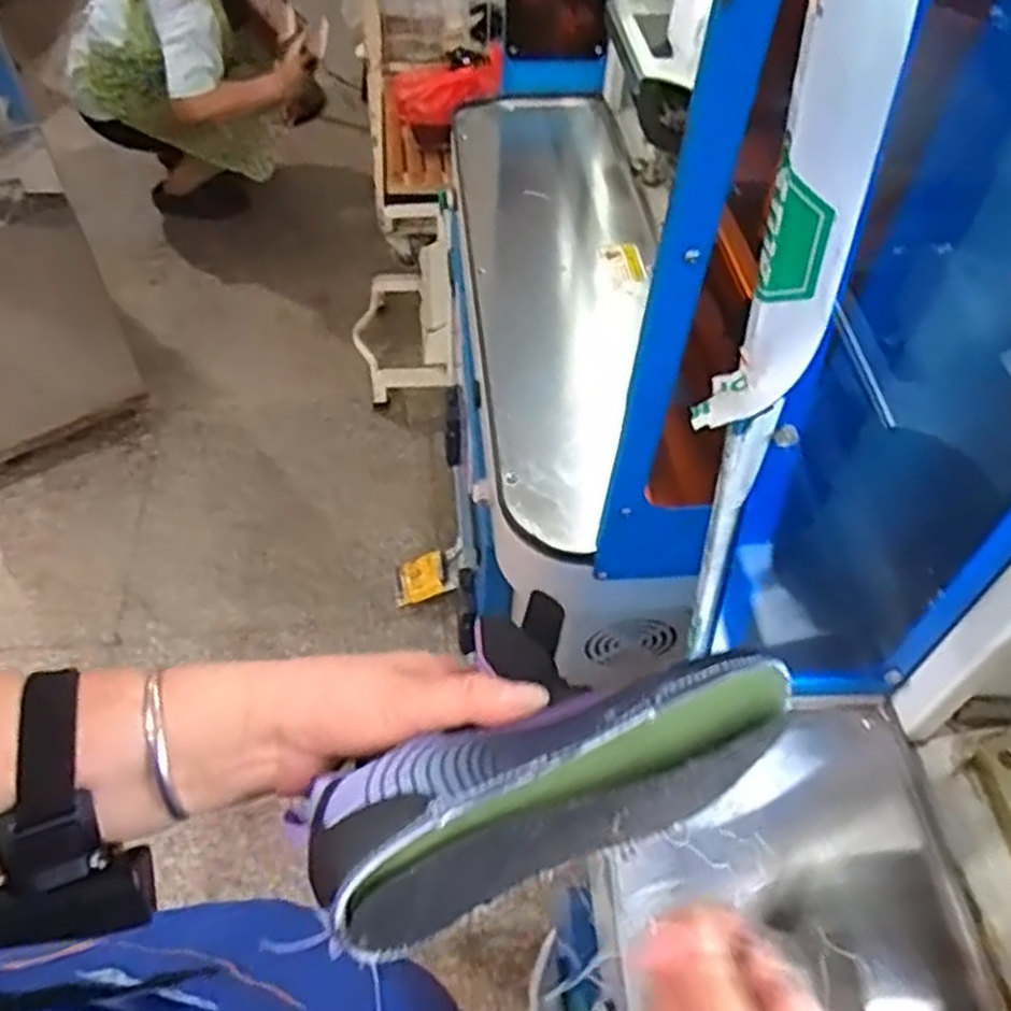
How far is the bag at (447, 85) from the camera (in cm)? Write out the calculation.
Endpoints: (393, 105), (502, 73)
Physical size: about 21.2 cm
Size in the image = sqrt((502 - 393)^2 + (105 - 73)^2) = 114 px
Focal length: about 830 px
Distance from the camera = focal length * physical size / size in the image = 830 * 21.2 / 114 = 154.4 cm
